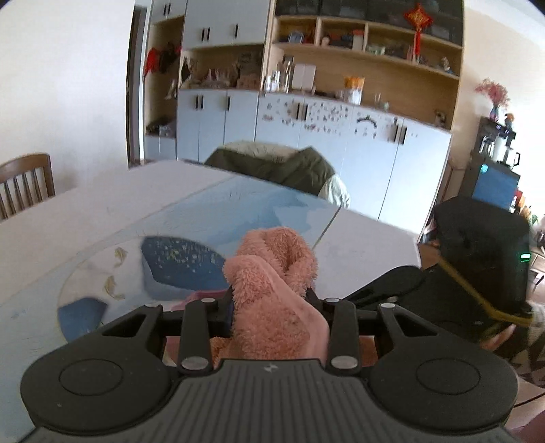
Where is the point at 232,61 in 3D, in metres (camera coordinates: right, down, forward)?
(-0.381, -1.681, 2.169)

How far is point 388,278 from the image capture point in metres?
0.191

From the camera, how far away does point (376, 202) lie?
1938mm

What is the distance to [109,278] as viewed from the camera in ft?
0.945

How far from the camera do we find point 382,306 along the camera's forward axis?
96 mm

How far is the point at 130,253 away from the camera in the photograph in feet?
1.111

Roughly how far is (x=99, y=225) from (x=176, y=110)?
2.506 metres

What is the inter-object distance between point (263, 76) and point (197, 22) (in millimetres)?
990

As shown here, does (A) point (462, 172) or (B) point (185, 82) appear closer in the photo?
(A) point (462, 172)

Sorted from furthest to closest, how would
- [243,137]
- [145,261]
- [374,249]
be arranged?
[243,137]
[374,249]
[145,261]

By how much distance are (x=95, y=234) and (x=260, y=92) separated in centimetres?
200.6

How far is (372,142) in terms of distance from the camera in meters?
1.773

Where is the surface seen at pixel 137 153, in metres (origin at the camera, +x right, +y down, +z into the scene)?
(-1.687, -0.940, 2.829)

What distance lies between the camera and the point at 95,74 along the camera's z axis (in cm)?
89.3

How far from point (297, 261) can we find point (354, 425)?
11.3cm

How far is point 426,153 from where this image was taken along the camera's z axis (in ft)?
5.304
